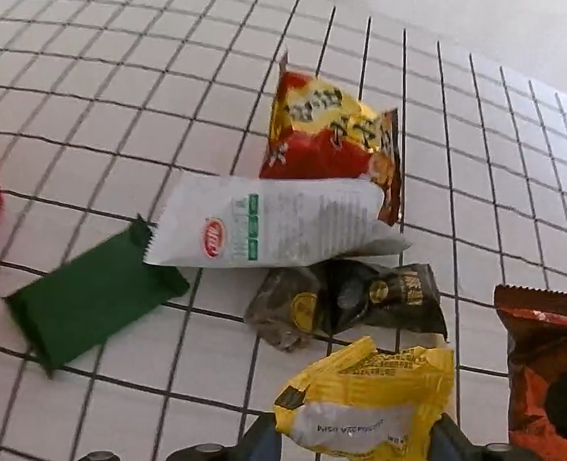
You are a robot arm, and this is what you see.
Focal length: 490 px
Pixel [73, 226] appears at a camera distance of 26.8 cm.
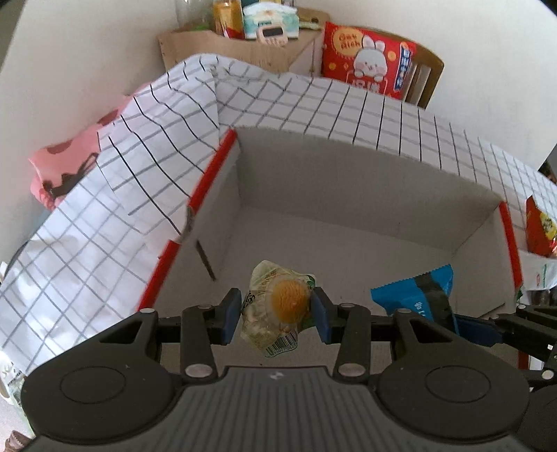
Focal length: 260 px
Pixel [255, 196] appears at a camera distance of 28.3 cm.
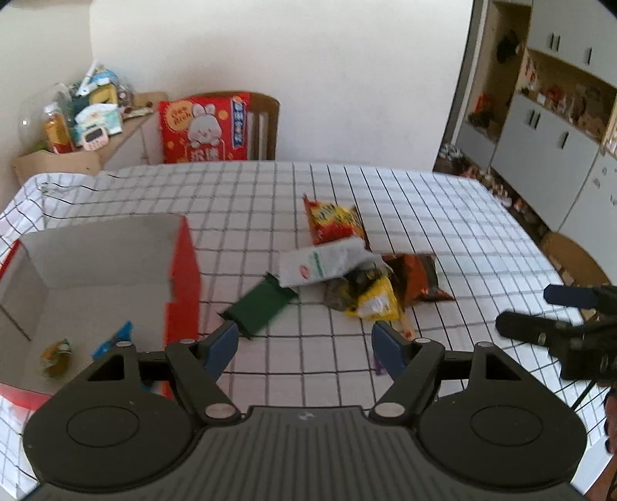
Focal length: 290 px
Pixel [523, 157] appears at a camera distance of 178.0 cm.
